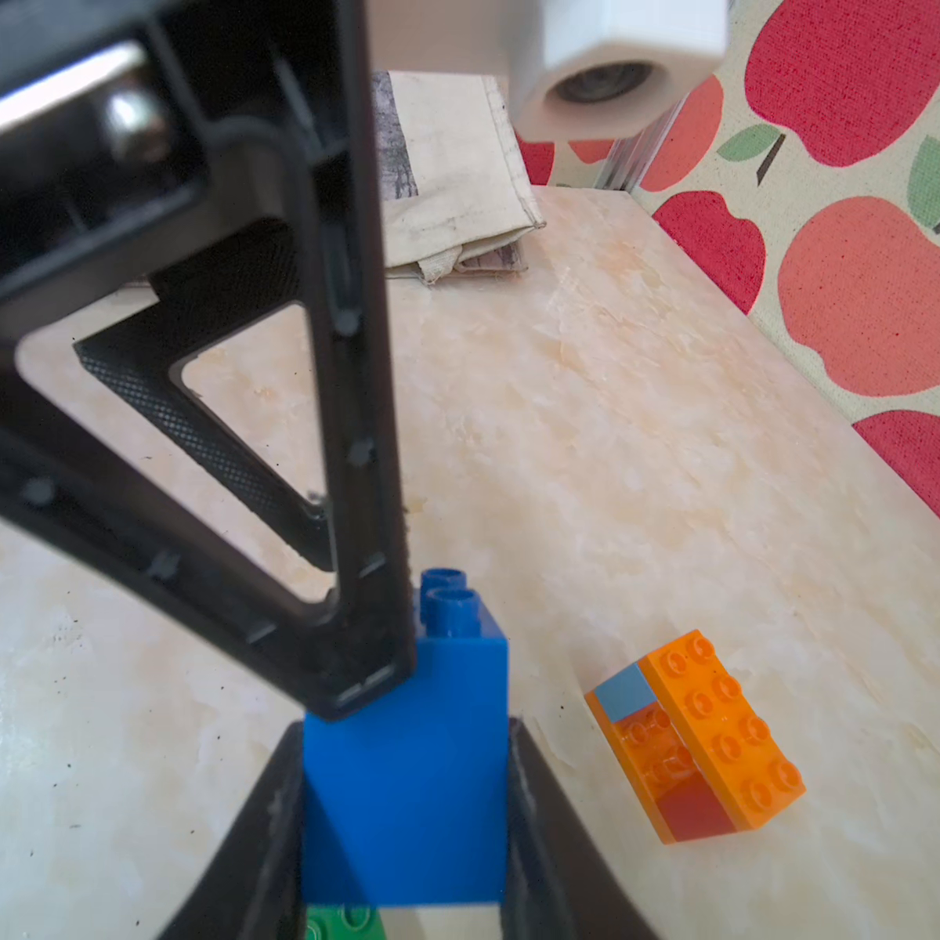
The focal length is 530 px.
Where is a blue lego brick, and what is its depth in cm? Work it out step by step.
Pixel: (387, 746)
Edge pixels: (303, 738), (507, 740)
Apparent size = √((507 - 303)² + (740 - 738)²) = 204 px
Actual size ≈ 3.0 cm
Depth = focal length × actual size / apparent size = 530 × 3.0 / 204 = 7.8 cm
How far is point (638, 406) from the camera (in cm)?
42.4
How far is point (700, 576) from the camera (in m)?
0.34
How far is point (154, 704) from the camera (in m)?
0.23
